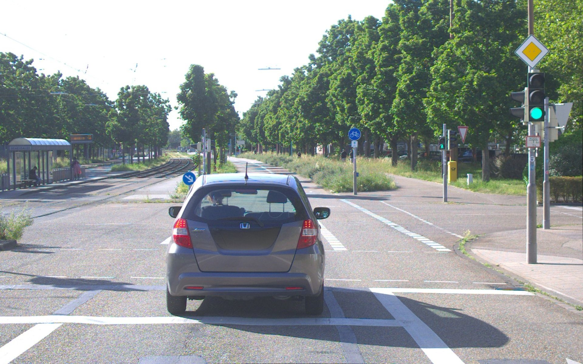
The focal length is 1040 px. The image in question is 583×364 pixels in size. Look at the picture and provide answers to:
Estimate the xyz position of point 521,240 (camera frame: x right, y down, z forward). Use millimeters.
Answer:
(5072, 1347, 22789)

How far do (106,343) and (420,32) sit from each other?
5793 cm

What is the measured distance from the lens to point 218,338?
9.55m

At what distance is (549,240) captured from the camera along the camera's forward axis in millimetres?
22345

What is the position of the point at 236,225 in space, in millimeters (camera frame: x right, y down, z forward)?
(-526, 471, 10404)

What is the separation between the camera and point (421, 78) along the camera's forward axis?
210 ft

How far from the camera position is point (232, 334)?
985cm

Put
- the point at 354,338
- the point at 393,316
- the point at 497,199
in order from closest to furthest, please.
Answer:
the point at 354,338 → the point at 393,316 → the point at 497,199

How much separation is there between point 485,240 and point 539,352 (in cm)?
1401

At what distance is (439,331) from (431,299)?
104 inches

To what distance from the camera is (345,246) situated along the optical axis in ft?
69.9

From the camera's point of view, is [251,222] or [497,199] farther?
[497,199]

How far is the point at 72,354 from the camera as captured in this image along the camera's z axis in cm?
875

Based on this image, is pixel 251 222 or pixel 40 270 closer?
pixel 251 222

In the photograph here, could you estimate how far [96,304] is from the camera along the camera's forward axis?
1201 centimetres

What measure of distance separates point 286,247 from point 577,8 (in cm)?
4882

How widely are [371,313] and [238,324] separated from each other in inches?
67.0

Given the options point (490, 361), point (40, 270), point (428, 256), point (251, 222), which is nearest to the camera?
point (490, 361)

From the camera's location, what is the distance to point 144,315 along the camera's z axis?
11133 mm

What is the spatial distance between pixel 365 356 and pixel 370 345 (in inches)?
24.7

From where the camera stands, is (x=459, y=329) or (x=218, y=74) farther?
(x=218, y=74)

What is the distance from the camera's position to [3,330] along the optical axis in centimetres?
1000

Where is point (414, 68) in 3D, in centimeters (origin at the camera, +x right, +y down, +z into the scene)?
(780, -682, 6516)
